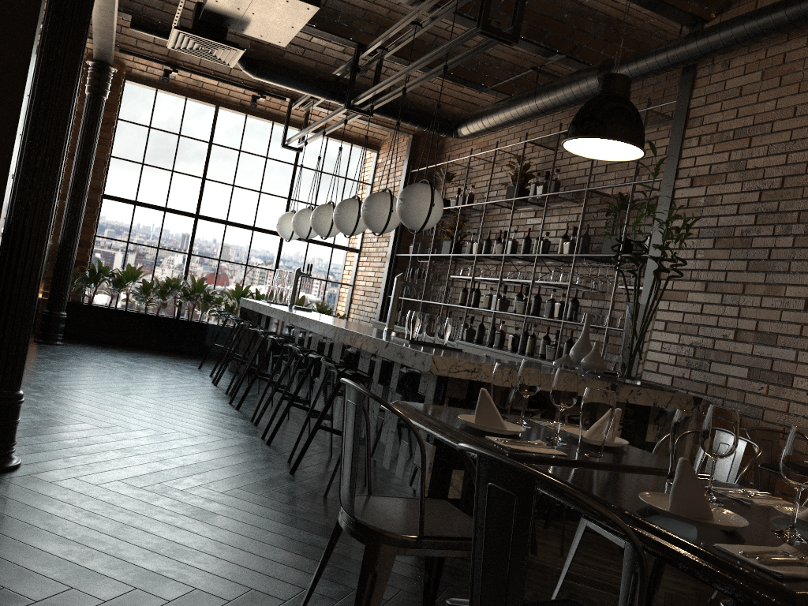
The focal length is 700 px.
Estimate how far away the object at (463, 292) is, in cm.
792.6
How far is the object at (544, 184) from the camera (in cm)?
680.5
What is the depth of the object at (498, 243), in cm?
743.3
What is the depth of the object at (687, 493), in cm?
157.4
